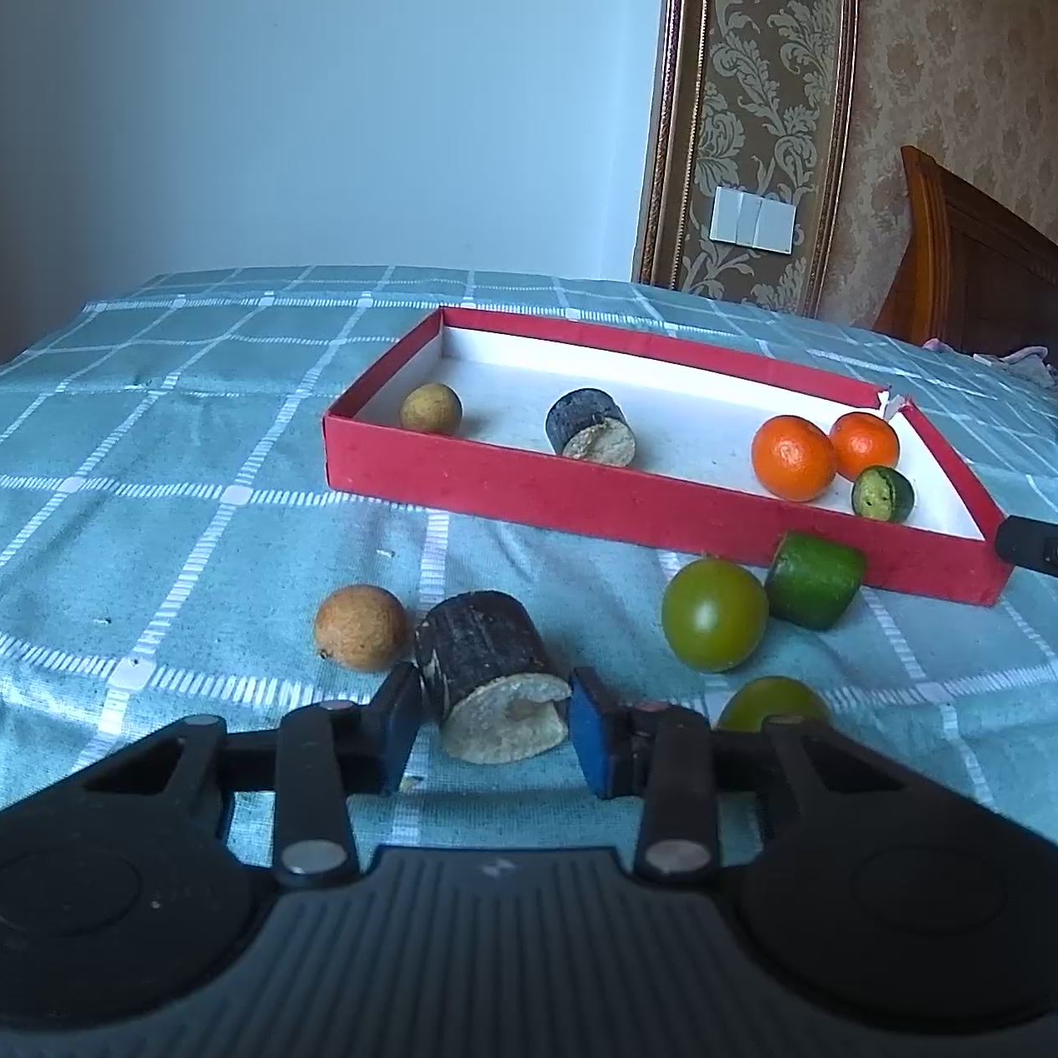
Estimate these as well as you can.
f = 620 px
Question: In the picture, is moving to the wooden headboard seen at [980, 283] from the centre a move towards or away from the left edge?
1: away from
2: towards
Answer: 1

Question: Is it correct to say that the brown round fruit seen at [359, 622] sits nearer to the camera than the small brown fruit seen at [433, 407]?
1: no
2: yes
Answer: 2

